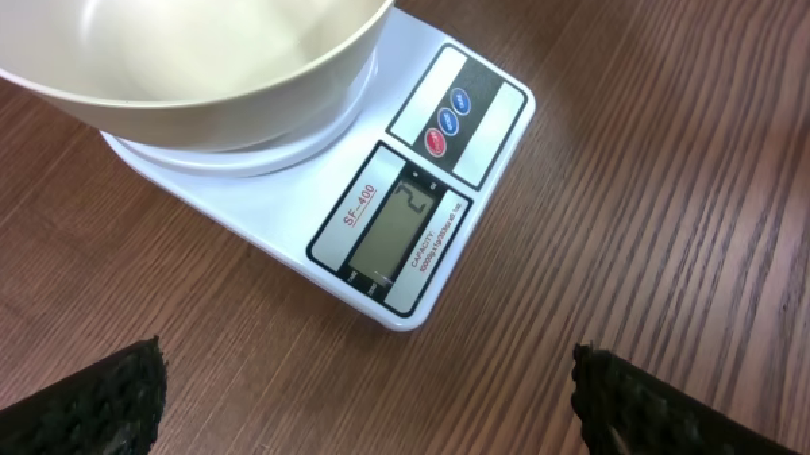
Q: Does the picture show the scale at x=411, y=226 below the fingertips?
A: No.
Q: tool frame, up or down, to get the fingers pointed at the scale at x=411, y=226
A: It's down in the gripper's frame.
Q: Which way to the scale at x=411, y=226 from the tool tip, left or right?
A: I'd say right.
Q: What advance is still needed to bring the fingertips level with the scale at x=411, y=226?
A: Close to 11.4 cm.
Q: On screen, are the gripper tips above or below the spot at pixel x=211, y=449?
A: The gripper tips appear above the spot at pixel x=211, y=449 in the image.
